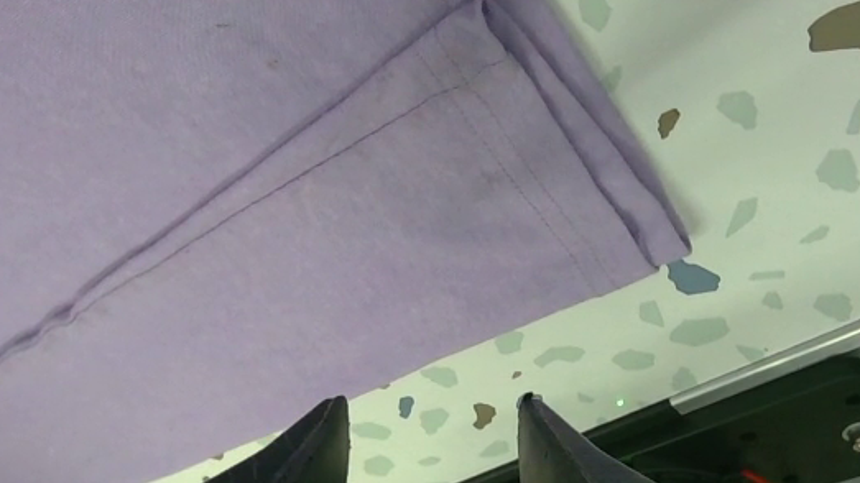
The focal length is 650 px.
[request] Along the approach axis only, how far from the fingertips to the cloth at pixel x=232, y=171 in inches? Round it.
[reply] 3 in
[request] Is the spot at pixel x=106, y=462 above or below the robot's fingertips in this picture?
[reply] Below
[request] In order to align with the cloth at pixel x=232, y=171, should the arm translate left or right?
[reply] Left
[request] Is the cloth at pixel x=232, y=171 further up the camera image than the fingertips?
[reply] Yes
